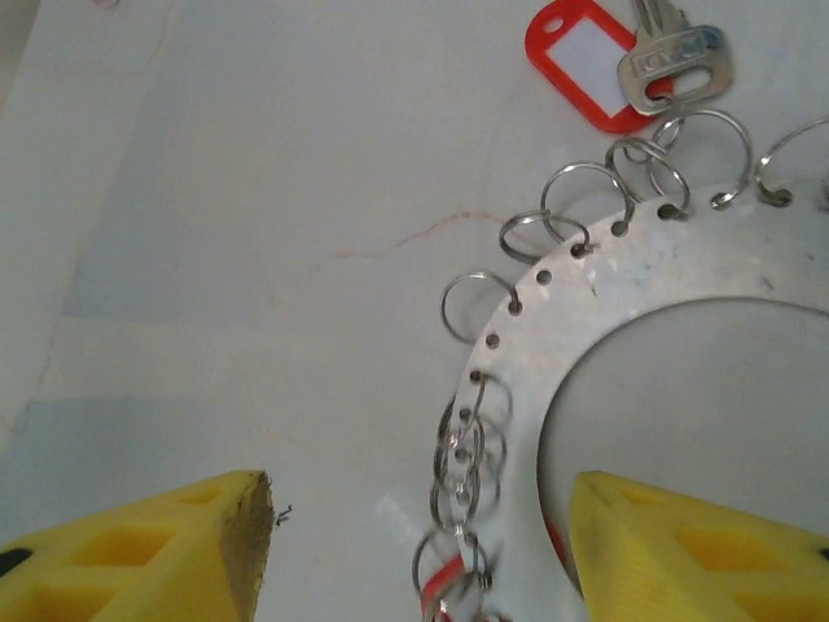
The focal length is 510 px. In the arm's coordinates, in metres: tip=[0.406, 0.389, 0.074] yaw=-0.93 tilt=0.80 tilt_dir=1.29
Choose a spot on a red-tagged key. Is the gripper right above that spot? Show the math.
Red-tagged key: at (577, 44)
Going straight down, the gripper lands at: (524, 457)
Error right in the picture ≈ 0.019 m
Error up in the picture ≈ 0.116 m
Picture right, in the arm's axes = (cos(yaw), sin(yaw)) = (cos(-0.93), sin(-0.93)) = (0.598, -0.802)
Picture up, in the arm's axes = (-sin(yaw), cos(yaw)) = (0.802, 0.598)
Move = error right * picture right + error up * picture up = 0.019 * (0.598, -0.802) + 0.116 * (0.802, 0.598) = (0.104, 0.054) m
New position = tip + move = (0.406, 0.389) + (0.104, 0.054) = (0.510, 0.443) m
Distance to move = sqrt(0.104^2 + 0.054^2) = 0.117 m
Lined up (within 0.02 m)? 0.117 >= 0.02, so no
